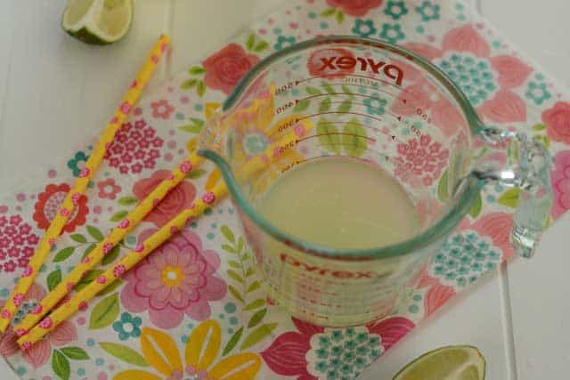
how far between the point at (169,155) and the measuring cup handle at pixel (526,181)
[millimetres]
About 196 millimetres
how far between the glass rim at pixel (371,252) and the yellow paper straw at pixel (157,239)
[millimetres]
About 143 millimetres
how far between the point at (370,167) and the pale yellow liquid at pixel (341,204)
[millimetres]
About 31 millimetres
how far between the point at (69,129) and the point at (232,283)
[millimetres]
About 123 millimetres
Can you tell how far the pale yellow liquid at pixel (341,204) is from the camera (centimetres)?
About 52.8 centimetres
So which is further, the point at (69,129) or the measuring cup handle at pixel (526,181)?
The point at (69,129)
